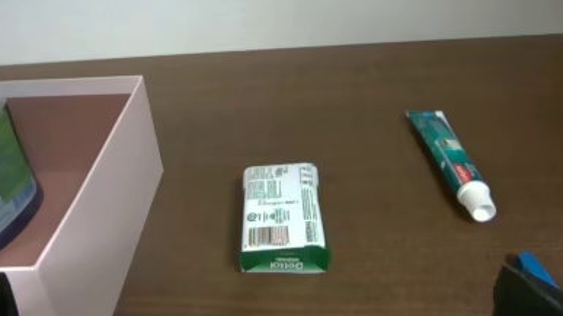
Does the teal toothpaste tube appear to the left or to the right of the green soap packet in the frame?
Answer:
right
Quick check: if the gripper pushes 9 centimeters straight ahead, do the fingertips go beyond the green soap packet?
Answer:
no
